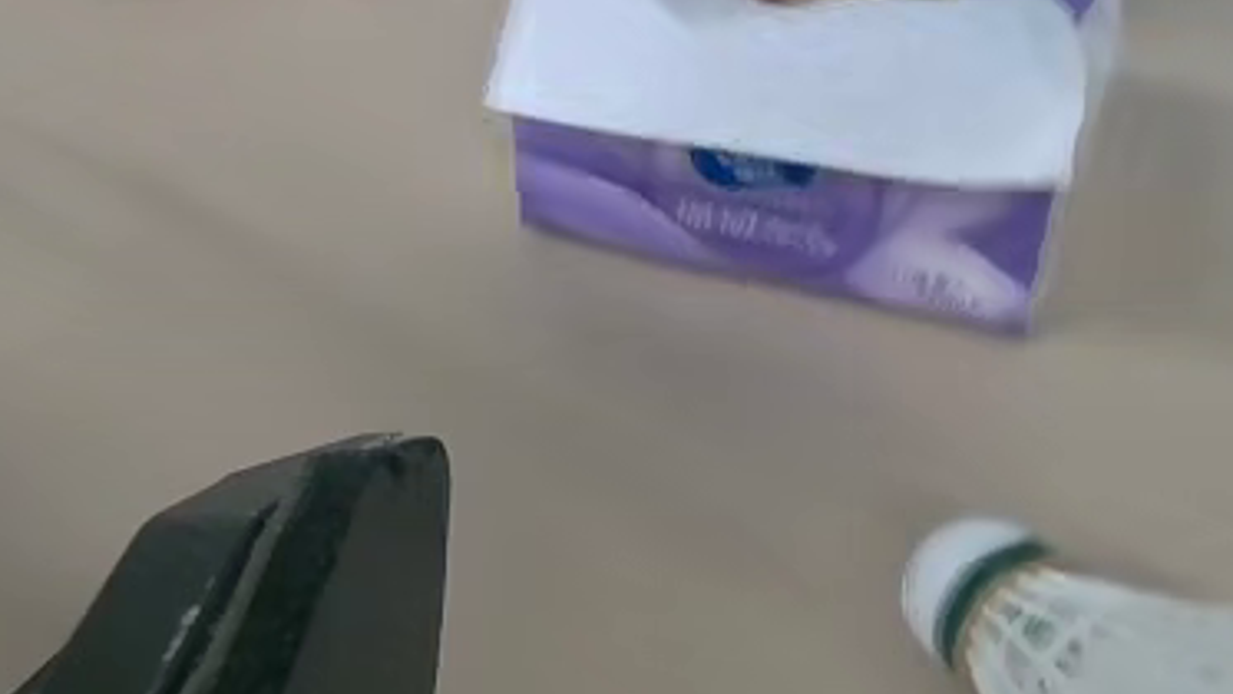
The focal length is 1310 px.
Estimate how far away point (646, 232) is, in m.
0.298
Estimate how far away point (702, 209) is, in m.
0.290
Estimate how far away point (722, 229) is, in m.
0.293
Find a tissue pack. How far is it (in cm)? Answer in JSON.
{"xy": [867, 150], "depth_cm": 26.3}
